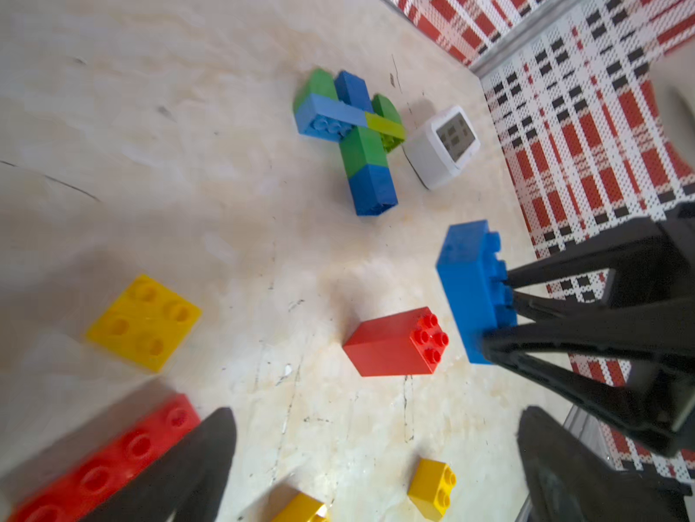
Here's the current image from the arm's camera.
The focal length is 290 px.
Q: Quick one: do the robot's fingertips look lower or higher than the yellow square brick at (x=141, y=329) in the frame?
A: lower
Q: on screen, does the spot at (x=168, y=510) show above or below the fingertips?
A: below
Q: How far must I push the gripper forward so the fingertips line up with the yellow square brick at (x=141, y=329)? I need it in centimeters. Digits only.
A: 4.1
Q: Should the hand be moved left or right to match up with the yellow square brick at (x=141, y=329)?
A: left
